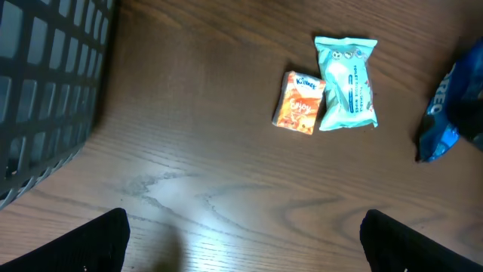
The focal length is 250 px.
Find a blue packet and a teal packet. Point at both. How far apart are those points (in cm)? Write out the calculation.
Blue packet: at (460, 88), depth ≈ 34.1 cm
Teal packet: at (344, 54), depth ≈ 31.0 cm
Gap in the image plane ≈ 18.1 cm
Depth gap = 34.1 − 31.0 = 3.1 cm
Straight-line distance = √(gap in the image plane² + depth gap²) = √(18.1² + 3.1²) = 18.4 cm
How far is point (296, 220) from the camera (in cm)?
36.7
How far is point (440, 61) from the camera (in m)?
0.372
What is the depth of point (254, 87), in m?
0.331
